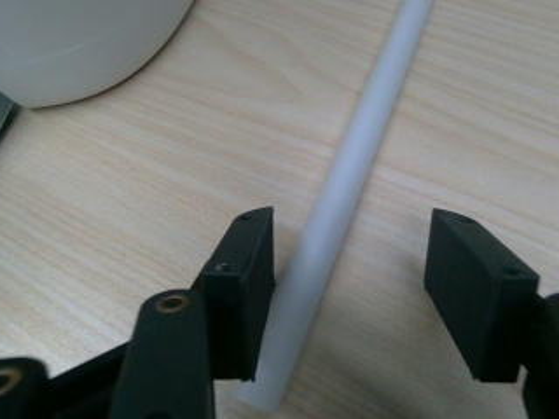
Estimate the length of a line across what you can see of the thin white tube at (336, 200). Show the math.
Actual size ~ 1.2 cm
Endpoints: (319, 194), (354, 207)
Apparent size = sqrt((354 - 319)**2 + (207 - 194)**2) = 37 px
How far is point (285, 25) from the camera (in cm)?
16.0
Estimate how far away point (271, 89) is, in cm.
14.4
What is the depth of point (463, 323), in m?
0.075
